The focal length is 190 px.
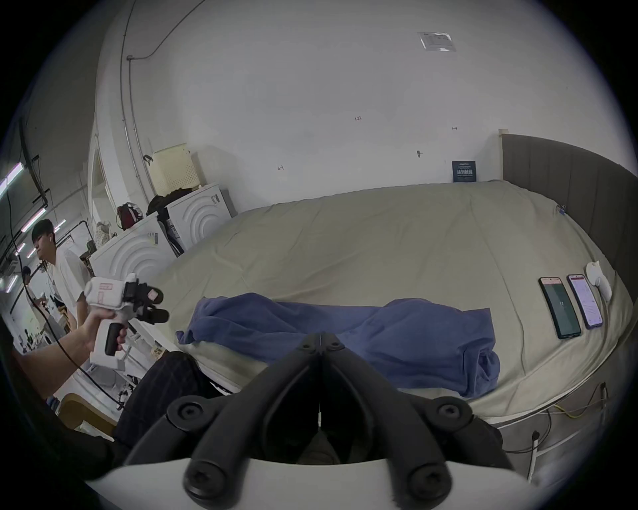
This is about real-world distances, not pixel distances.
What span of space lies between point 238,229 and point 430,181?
1259mm

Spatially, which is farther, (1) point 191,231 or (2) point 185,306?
(1) point 191,231

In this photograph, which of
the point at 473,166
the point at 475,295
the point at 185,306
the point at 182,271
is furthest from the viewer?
the point at 473,166

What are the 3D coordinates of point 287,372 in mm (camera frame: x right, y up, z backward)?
(-13, -49, -70)

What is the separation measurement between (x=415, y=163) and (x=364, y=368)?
4.223ft

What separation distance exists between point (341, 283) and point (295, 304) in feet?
0.38

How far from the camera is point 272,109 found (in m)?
1.08

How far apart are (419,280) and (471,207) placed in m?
0.48

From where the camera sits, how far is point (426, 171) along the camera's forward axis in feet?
3.33

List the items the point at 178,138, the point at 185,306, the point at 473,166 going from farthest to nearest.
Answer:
the point at 178,138, the point at 473,166, the point at 185,306

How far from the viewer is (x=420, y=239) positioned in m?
0.48

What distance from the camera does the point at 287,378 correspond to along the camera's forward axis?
6.6 cm

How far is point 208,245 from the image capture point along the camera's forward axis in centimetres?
97.3

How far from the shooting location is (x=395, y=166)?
1.07 metres

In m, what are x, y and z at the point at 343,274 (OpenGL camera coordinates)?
(0.057, -0.045, -0.450)

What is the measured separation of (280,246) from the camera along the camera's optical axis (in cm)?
68.1

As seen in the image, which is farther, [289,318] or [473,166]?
[473,166]

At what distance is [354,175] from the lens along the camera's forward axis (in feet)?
3.93

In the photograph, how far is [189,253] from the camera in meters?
0.97

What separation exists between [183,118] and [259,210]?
1443mm

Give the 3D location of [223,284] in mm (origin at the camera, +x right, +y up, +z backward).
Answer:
(-312, -93, -558)

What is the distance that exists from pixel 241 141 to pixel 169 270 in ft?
3.75
